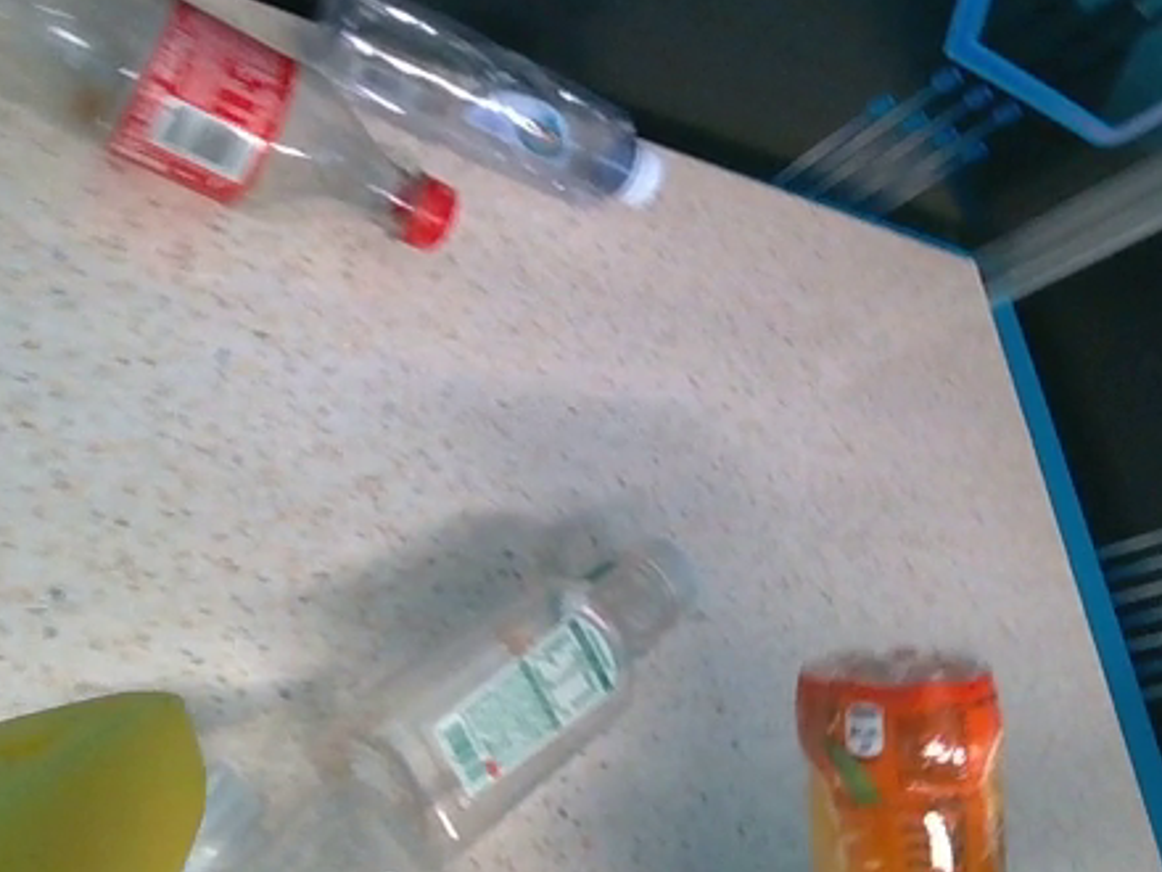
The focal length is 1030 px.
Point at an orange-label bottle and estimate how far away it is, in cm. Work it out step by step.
Location: (899, 730)
Edges: (812, 837), (999, 827)
Size in the image = sqrt((999 - 812)^2 + (837 - 827)^2) = 187 px
Actual size ≈ 5.7 cm
Depth = focal length * actual size / size in the image = 1030 * 5.7 / 187 = 31.4 cm
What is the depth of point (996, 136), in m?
0.716
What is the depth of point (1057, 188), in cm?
80.9
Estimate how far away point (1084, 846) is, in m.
0.638
